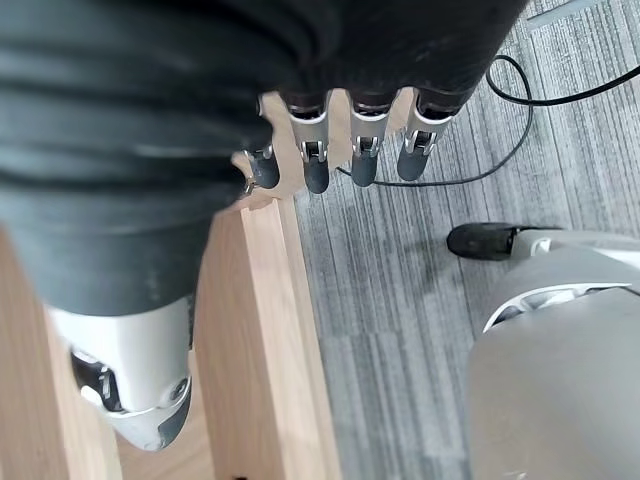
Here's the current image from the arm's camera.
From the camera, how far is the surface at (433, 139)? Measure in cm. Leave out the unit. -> 14.5
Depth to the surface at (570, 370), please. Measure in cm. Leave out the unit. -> 11.3
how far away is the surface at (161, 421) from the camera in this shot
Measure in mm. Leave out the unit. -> 77
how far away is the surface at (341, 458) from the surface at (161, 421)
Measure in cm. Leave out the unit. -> 78.5
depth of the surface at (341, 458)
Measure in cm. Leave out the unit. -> 72.6
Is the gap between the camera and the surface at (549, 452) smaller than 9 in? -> Yep
